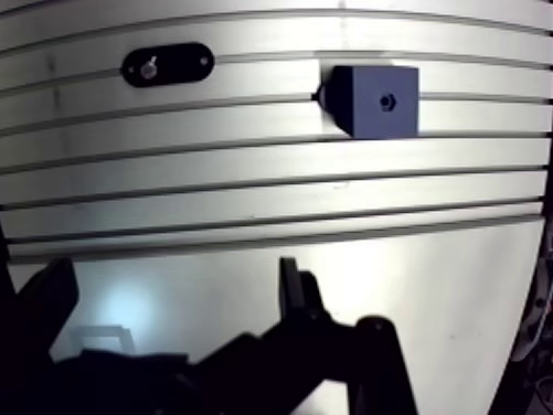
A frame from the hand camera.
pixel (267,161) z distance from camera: 50.1 centimetres
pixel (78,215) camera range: 49.7 centimetres
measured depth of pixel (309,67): 46.7 centimetres
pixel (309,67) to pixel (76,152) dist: 29.5 centimetres
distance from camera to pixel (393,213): 54.6 centimetres
